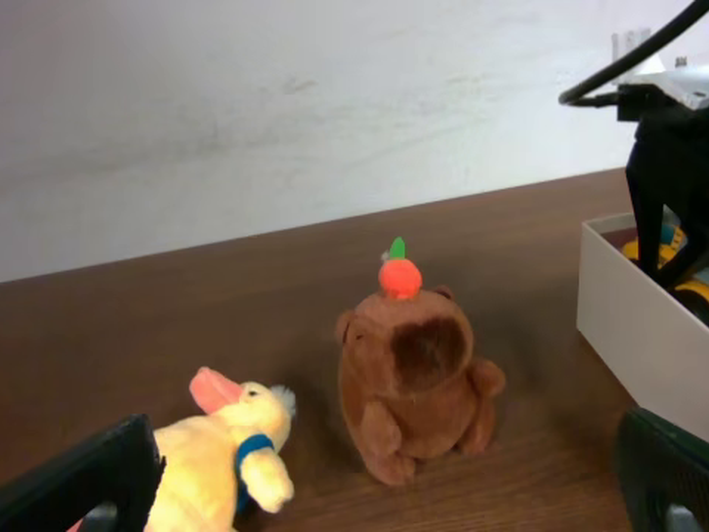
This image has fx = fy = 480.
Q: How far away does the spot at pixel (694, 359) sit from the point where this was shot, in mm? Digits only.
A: 226
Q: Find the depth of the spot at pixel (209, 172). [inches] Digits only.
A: 24
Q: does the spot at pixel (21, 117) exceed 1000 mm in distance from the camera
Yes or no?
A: no
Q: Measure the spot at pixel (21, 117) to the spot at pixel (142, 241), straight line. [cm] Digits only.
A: 19
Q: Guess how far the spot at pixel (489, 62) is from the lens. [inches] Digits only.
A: 22
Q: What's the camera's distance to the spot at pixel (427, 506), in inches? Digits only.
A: 10
